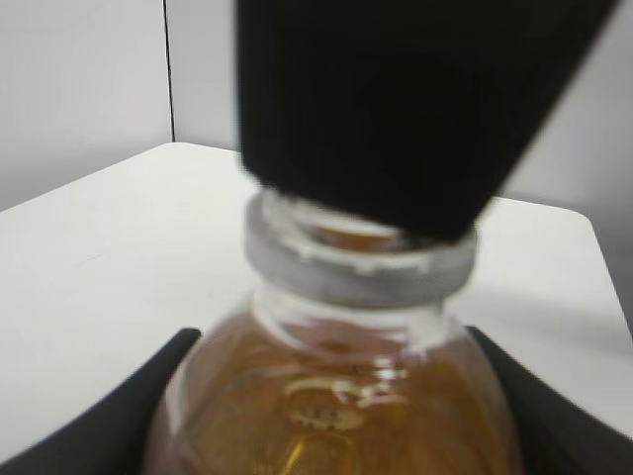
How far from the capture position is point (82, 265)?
15.07 inches

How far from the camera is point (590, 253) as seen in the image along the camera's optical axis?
0.446 m

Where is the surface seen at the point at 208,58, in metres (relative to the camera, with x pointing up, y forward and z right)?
(0.212, 0.639, -0.141)

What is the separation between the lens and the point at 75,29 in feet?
1.771

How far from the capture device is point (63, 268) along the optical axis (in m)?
0.378

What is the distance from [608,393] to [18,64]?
0.575 metres

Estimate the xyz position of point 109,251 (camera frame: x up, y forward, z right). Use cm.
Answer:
(-2.5, 40.4, -17.1)

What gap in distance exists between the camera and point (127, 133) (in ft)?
2.083

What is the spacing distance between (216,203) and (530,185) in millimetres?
357

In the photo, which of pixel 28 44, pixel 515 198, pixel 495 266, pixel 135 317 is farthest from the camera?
pixel 515 198

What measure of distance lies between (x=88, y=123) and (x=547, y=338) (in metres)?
0.532

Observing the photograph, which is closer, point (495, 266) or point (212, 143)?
point (495, 266)

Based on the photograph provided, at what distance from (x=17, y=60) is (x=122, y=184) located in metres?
0.155

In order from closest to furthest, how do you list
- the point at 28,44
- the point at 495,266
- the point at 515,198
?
1. the point at 495,266
2. the point at 28,44
3. the point at 515,198

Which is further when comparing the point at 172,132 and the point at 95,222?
the point at 172,132

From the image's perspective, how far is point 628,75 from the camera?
494 millimetres

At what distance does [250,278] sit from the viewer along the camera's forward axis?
0.379 metres

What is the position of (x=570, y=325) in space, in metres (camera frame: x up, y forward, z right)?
(-0.073, 0.346, 0.179)

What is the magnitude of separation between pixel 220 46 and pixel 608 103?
0.455 meters

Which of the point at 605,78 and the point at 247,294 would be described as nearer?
the point at 247,294

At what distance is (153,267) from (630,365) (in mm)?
340

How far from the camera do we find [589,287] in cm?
39.2

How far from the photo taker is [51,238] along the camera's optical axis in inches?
16.47
